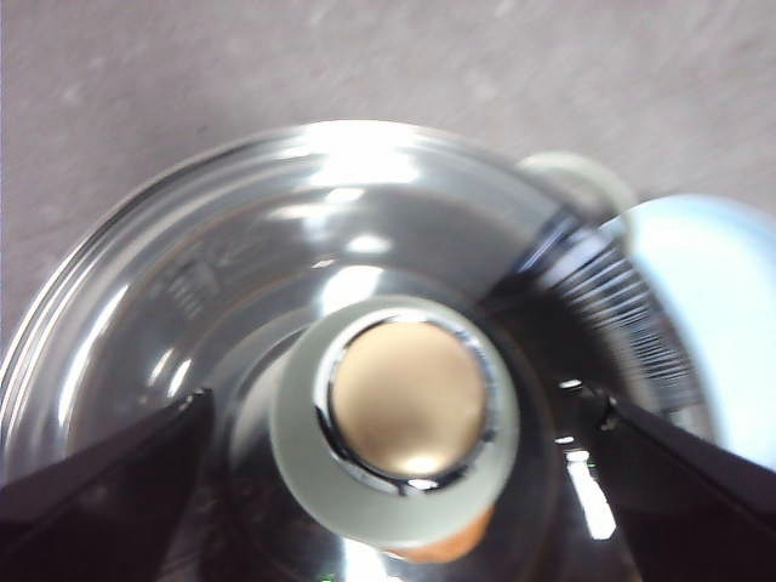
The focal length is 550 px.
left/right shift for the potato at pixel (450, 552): Right: 15 mm.
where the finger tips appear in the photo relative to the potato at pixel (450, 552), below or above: Above.
